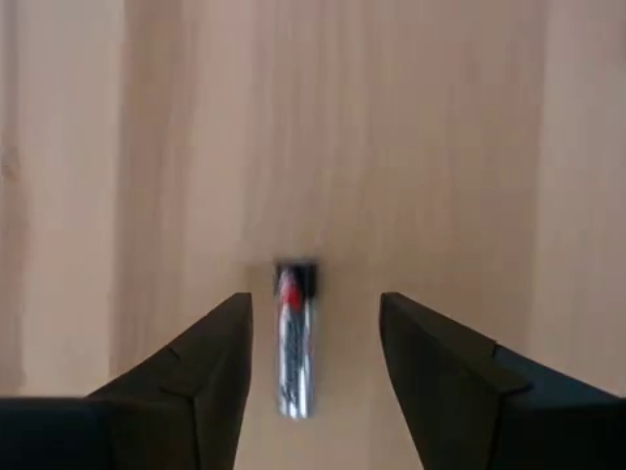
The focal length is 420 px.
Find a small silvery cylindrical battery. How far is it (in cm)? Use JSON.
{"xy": [294, 273], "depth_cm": 13.9}
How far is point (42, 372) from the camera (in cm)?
15.8
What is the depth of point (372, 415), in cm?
14.2
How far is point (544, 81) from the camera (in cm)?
13.3
